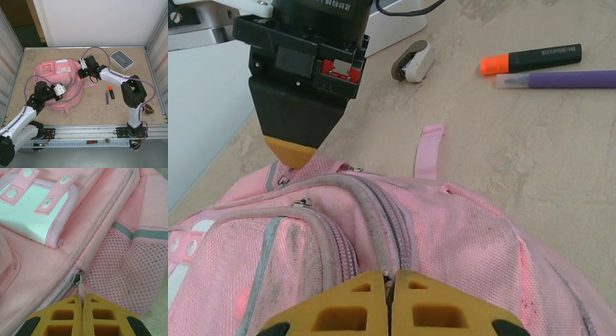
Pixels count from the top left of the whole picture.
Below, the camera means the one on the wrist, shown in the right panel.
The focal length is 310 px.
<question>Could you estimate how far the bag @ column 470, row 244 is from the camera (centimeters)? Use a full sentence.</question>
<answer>Along the camera's viewing axis, the bag @ column 470, row 244 is 12.3 centimeters out.</answer>
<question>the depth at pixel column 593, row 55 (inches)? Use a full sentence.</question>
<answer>From the viewpoint of this photo, pixel column 593, row 55 is 13.3 inches away.</answer>
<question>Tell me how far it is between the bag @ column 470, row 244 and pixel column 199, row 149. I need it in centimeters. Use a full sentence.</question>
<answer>The actual distance between the bag @ column 470, row 244 and pixel column 199, row 149 is close to 60.6 centimeters.</answer>
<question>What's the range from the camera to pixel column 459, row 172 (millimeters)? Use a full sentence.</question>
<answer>The estimated depth of pixel column 459, row 172 from the camera is 314 millimeters.</answer>
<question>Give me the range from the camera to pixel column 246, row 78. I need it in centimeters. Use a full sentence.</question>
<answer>From where the picture was taken, pixel column 246, row 78 is about 63.7 centimeters away.</answer>
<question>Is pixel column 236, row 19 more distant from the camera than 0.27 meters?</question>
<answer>nope</answer>
